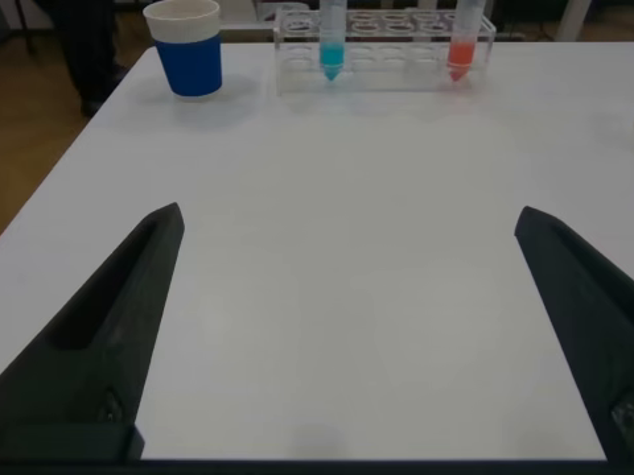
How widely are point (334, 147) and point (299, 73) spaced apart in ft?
0.52

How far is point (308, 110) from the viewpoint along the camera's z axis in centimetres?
46.5

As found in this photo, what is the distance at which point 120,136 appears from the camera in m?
0.42

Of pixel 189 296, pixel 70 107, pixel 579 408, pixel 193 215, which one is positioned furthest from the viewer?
pixel 70 107

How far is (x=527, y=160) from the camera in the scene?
0.40 meters

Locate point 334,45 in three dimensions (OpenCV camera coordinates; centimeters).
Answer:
(1.9, -20.8, 46.1)

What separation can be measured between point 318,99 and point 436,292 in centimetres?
28.9

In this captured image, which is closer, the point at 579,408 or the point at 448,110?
the point at 579,408

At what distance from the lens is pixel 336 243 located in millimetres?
316

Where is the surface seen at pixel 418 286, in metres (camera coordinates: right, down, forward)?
(0.068, 0.033, 0.286)

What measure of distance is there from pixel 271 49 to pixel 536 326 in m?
0.49

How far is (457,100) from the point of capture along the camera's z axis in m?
0.48

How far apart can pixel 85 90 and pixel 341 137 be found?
187.9cm

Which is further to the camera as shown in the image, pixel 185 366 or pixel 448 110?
pixel 448 110

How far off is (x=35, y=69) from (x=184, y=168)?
2553 mm

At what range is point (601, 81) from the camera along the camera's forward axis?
525 millimetres

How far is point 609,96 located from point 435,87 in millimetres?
201

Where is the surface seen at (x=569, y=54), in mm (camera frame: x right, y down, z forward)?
(350, -254, 585)

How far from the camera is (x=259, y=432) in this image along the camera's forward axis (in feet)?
0.72

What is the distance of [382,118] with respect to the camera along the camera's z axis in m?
0.45

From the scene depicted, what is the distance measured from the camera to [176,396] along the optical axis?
232mm

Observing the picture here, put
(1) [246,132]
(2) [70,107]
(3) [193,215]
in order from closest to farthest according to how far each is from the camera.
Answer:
(3) [193,215] < (1) [246,132] < (2) [70,107]

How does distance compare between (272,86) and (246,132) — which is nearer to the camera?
(246,132)
